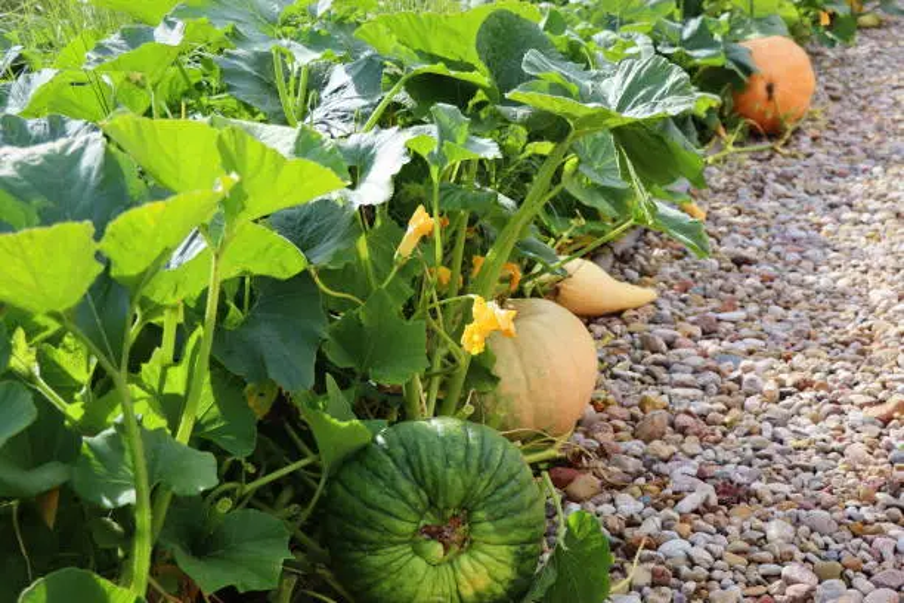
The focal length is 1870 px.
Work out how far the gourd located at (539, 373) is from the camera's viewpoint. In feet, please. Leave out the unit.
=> 10.7
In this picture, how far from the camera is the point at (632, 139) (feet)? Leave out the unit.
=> 9.8
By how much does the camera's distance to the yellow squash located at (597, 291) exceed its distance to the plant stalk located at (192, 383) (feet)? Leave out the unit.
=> 5.0
